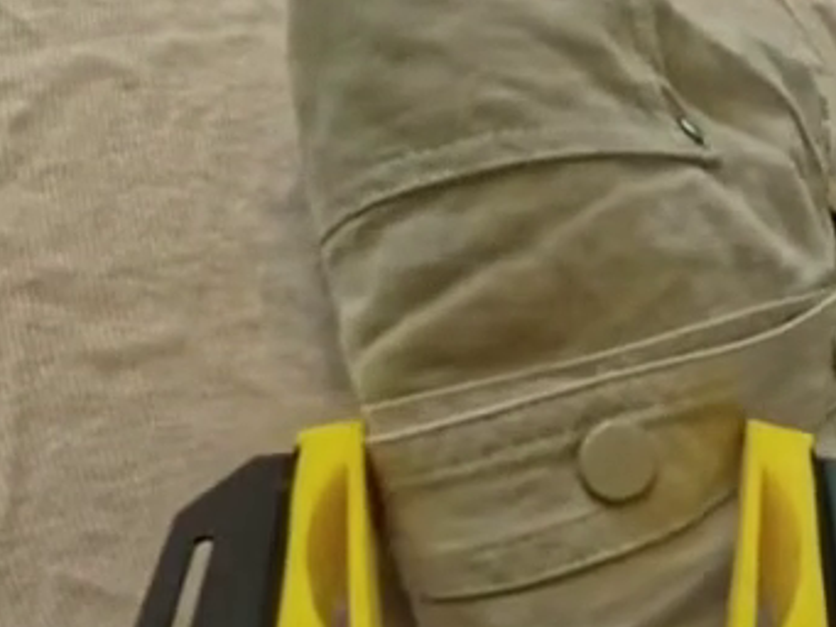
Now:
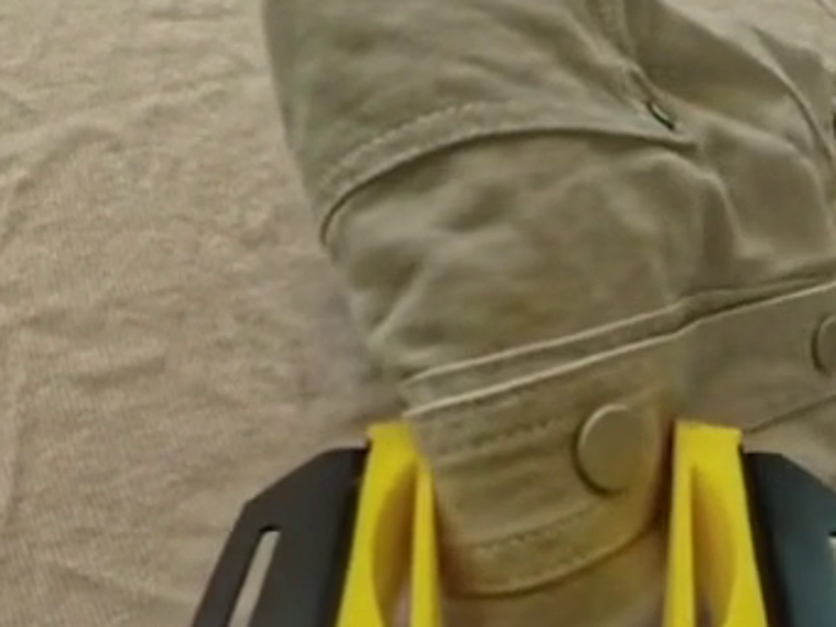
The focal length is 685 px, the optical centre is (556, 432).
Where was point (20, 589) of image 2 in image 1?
[24, 606]
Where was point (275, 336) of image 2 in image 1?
[305, 318]
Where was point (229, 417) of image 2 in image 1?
[256, 409]
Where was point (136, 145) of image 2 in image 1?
[152, 85]
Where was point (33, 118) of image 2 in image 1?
[32, 41]
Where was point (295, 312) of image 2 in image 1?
[325, 293]
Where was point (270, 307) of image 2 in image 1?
[299, 285]
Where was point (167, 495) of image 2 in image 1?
[192, 496]
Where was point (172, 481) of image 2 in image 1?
[197, 479]
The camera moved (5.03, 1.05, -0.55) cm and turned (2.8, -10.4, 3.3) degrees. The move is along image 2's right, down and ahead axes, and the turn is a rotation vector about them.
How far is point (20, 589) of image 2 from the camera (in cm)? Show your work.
In image 1: (24, 606)
Lens distortion: too large to triangulate
Depth by eye ≈ 14.9 cm
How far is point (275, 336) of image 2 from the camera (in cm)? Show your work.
In image 1: (305, 318)
Lens distortion: too large to triangulate
Depth by eye ≈ 20.4 cm
